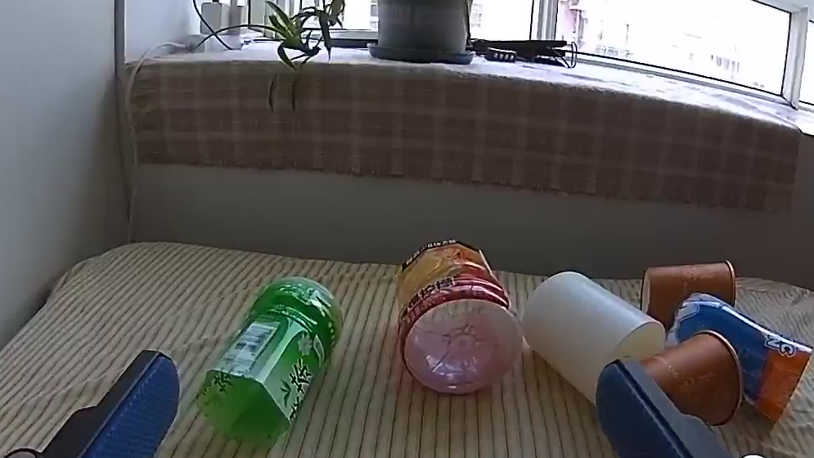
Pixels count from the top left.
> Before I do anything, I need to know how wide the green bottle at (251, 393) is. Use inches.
It's about 2.1 in across.
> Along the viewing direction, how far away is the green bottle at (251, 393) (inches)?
The depth is 10.3 in.
